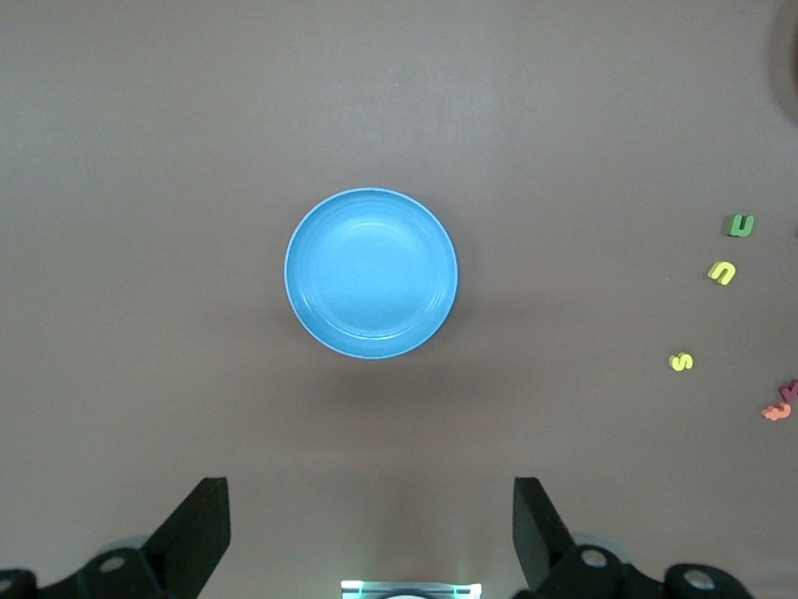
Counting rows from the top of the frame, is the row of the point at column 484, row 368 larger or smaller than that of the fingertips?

smaller

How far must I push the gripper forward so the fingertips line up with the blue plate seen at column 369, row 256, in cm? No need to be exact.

40 cm

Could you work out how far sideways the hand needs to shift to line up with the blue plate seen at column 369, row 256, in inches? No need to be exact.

left: 1 in

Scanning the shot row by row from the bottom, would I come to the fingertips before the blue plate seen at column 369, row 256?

yes

